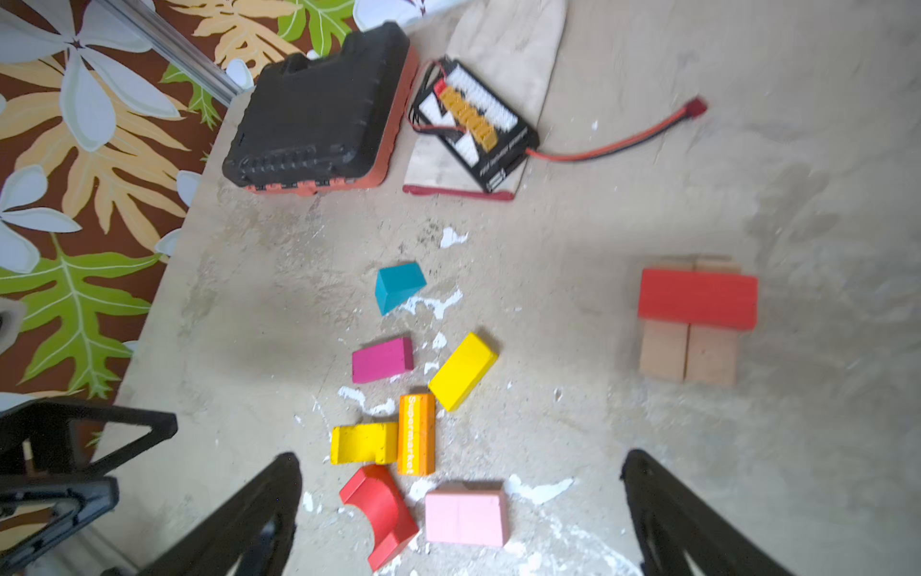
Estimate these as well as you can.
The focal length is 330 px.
### Reading the photo row by row from the bottom, which of the red block at (698, 299) or the pink block at (466, 519) would you reach first?
the pink block

### Suppose the pink block at (466, 519) is pushed on its left side, camera view. Does it slide toward the red block at (698, 299)?
yes

### If the wrist camera were aimed at the red block at (698, 299), which way should it pan to aim at the pink block at (466, 519), right or left?
left

### Picture a shutter sliding down over the image from the top. Which gets covered first: the red block at (698, 299) or the pink block at (466, 519)?
the red block

